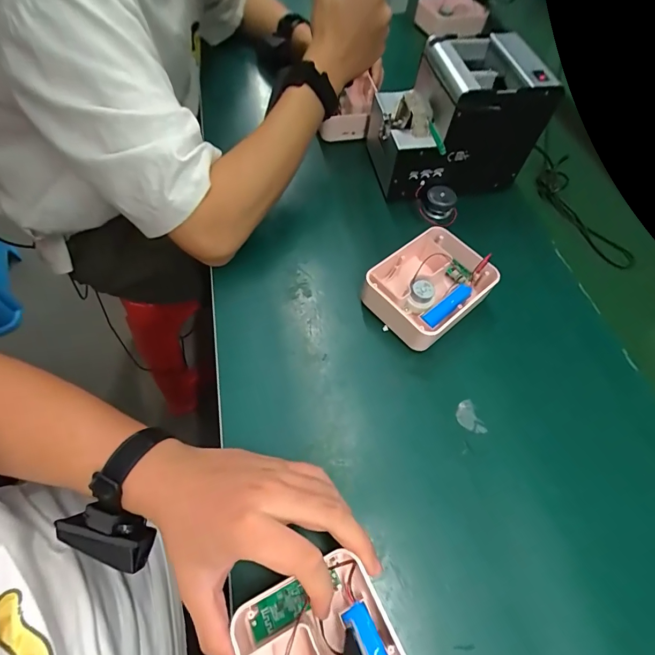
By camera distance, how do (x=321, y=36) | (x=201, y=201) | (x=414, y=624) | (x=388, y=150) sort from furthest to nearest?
(x=388, y=150), (x=321, y=36), (x=201, y=201), (x=414, y=624)

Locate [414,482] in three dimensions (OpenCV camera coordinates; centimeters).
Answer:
(7.8, 14.0, 34.8)

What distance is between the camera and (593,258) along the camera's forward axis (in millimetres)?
501

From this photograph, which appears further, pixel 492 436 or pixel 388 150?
pixel 388 150

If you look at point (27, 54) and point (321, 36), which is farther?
point (321, 36)

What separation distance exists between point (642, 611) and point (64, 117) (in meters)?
0.647

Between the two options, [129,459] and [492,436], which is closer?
[129,459]

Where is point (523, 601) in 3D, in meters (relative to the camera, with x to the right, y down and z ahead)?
(0.154, 0.215, 0.304)

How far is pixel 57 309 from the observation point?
1541 millimetres

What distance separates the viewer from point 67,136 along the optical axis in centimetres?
37.1

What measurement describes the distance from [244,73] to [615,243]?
641 millimetres

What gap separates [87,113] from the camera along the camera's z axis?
33.6cm

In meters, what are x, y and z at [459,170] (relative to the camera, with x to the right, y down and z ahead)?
(0.172, -0.204, 0.499)

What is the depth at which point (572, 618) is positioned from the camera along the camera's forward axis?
0.298 meters

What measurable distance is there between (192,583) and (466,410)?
0.277 m

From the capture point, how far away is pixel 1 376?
334 mm

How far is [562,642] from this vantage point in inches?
11.42

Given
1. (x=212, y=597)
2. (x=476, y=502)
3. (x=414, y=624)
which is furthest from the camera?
(x=476, y=502)

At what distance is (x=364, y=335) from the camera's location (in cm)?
41.8

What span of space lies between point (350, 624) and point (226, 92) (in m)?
0.752

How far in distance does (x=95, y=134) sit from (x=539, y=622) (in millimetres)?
561

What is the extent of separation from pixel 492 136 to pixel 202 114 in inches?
17.44

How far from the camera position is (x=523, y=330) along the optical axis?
425 millimetres
